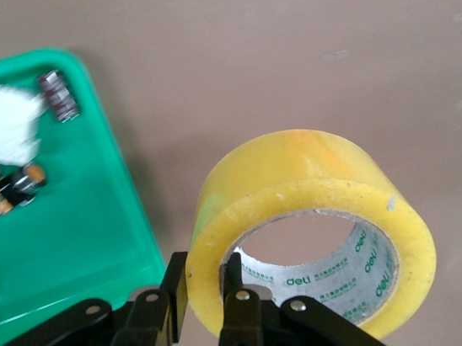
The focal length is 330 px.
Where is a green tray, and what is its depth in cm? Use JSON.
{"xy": [78, 244], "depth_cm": 42.3}
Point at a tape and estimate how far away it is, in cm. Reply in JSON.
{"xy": [292, 173], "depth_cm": 12.3}
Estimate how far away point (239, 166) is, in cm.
14.2
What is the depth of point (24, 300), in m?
0.43
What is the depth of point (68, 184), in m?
0.40
